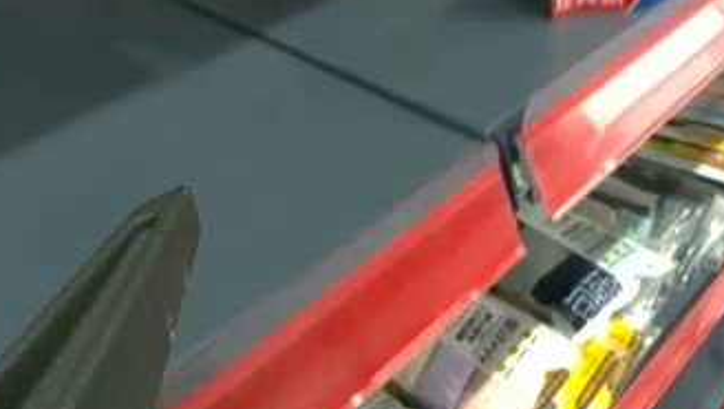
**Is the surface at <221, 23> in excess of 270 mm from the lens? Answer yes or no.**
Yes.

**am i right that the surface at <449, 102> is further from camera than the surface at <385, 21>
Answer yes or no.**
No.

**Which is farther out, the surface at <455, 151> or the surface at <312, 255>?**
surface at <455, 151>

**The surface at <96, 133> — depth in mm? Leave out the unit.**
315

